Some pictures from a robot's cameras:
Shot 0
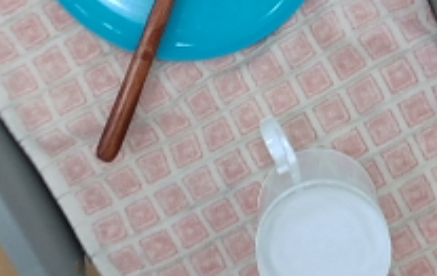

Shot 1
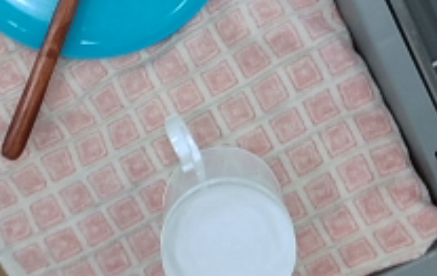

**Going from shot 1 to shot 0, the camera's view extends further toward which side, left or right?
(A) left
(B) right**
A

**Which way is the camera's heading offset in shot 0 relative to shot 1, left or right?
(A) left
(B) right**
A

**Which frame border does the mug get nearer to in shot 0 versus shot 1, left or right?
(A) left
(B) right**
B

